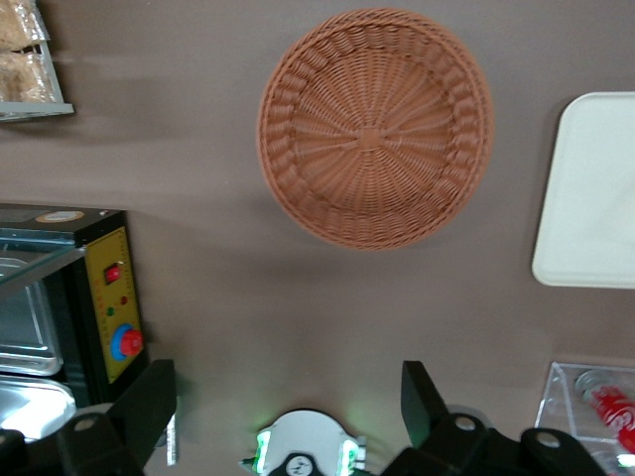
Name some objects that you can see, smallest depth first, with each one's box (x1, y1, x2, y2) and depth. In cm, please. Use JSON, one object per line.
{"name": "round wicker basket", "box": [257, 9, 493, 250], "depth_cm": 52.0}
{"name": "gray rack", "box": [0, 42, 74, 122], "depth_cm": 53.0}
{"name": "packaged bread", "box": [0, 53, 55, 102], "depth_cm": 53.2}
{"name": "white rectangular tray", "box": [533, 92, 635, 289], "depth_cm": 54.3}
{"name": "black and yellow oven", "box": [0, 204, 149, 439], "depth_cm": 54.5}
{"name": "red soda bottle", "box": [574, 370, 635, 453], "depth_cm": 55.0}
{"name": "clear plastic tray", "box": [536, 362, 635, 475], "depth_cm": 64.4}

